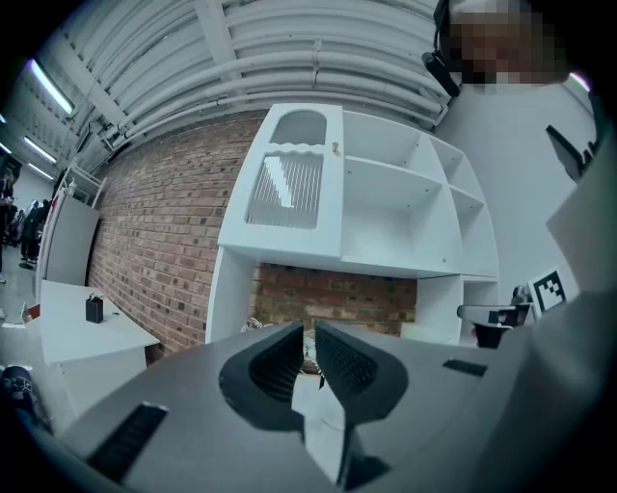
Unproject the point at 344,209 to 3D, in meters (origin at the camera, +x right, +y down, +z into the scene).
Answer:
(0.164, -0.170, 0.630)

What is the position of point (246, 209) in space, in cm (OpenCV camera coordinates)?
(-16.0, -9.8, 35.4)

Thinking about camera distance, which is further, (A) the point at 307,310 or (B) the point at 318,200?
(A) the point at 307,310

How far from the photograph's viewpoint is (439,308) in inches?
15.14

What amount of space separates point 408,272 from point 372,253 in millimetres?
182

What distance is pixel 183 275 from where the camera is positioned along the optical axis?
2.068 feet

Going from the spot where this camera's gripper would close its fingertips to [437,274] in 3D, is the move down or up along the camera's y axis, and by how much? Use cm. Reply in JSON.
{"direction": "down", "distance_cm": 3.8}

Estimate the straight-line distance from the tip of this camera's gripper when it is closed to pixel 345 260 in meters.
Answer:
0.241

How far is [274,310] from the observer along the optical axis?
0.599 metres

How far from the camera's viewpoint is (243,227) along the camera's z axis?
34.0 cm

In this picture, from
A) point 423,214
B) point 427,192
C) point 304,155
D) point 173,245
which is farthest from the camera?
point 173,245

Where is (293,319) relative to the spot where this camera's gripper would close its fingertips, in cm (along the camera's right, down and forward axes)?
(-7.0, 25.8, 47.9)

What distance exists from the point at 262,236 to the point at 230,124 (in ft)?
4.325

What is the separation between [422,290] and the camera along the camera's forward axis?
0.494 m

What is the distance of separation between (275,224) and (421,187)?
551 mm

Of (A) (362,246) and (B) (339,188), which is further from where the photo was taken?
(A) (362,246)

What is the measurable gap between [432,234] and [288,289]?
629 mm

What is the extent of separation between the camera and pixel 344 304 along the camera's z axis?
0.602 metres

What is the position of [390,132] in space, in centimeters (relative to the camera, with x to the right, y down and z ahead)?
(39.0, -54.3, 52.6)

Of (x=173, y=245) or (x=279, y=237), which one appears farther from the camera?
(x=173, y=245)

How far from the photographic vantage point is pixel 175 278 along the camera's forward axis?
0.626m

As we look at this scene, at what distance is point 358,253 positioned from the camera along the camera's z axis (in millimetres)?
582

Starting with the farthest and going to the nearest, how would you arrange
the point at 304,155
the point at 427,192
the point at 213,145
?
the point at 213,145
the point at 427,192
the point at 304,155

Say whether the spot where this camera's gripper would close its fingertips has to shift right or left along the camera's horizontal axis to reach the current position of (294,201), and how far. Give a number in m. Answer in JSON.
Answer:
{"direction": "left", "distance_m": 0.043}

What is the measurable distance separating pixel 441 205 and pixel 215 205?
3.482 ft

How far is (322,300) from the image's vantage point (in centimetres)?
60.7

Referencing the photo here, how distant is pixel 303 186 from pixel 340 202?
0.111m
